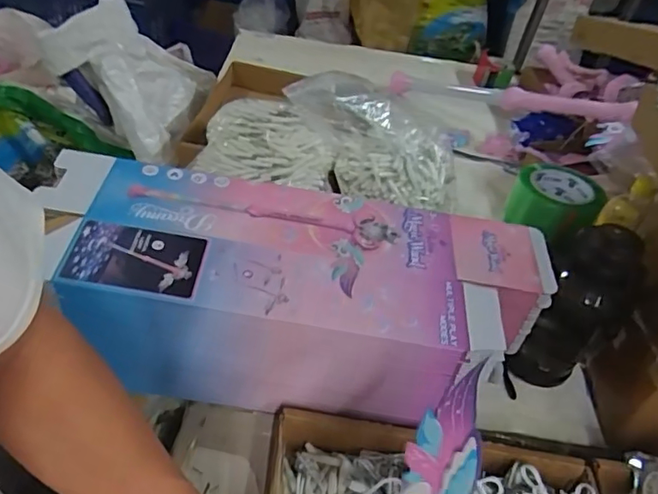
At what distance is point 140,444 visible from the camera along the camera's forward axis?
1.107 ft

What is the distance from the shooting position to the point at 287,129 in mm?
912

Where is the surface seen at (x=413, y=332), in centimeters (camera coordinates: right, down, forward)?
(8.4, 8.7, 54.4)

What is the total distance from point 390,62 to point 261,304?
1186 millimetres

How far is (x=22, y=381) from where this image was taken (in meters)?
0.328

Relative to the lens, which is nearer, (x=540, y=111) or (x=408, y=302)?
(x=408, y=302)

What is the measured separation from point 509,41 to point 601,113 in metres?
1.815

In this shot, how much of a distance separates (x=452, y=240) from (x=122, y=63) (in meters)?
0.652

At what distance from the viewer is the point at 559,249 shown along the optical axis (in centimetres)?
67.5

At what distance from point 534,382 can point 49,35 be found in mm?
1128

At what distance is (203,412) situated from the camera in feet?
2.038

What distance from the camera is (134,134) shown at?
970mm

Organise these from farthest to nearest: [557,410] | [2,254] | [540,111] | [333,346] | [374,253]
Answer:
[540,111] > [557,410] > [374,253] > [333,346] > [2,254]

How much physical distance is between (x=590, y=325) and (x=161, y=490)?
1.748ft

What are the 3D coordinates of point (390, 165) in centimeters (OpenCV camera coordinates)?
(9.4, -12.7, 86.9)

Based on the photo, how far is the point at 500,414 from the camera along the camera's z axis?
68.9 cm

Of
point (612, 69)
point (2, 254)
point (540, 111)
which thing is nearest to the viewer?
point (2, 254)

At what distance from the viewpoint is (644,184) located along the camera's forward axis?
767 millimetres

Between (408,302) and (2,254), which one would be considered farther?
(408,302)

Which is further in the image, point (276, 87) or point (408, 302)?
point (276, 87)

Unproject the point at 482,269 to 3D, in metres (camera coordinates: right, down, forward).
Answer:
(0.173, 0.028, 0.623)

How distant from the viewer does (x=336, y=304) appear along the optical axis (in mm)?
547

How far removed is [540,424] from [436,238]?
0.931 feet
